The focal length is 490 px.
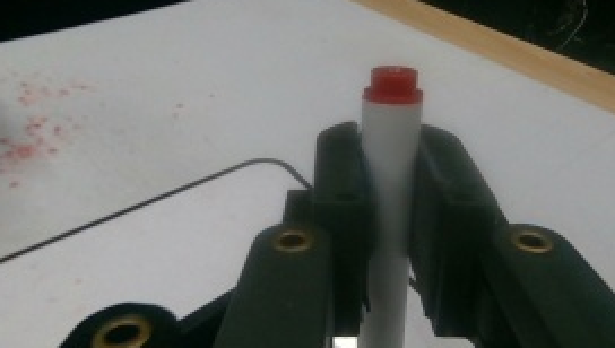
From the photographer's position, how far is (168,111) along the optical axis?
0.339 meters

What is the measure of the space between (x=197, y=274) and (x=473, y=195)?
0.171m

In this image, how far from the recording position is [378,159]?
0.092 m

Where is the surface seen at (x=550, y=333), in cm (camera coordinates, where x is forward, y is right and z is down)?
(5.2, 2.7, 1.7)

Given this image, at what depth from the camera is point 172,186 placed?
0.277 meters

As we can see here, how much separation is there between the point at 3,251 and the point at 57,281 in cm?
4.1

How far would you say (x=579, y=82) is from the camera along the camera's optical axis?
1.277 feet

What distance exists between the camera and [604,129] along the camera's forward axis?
1.010 feet

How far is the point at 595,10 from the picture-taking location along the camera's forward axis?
5.436 ft

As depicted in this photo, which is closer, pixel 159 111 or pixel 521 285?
pixel 521 285

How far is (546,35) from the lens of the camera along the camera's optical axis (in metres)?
1.679

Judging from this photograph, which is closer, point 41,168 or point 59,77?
point 41,168

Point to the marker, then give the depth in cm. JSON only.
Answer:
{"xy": [385, 220], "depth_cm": 9.5}

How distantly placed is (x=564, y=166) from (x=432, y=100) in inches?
3.95

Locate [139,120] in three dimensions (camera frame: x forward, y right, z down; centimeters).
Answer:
(33.1, -11.0, -3.5)

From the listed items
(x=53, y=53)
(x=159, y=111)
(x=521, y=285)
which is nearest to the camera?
(x=521, y=285)

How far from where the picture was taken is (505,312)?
0.209ft

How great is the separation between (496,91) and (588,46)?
1679 mm
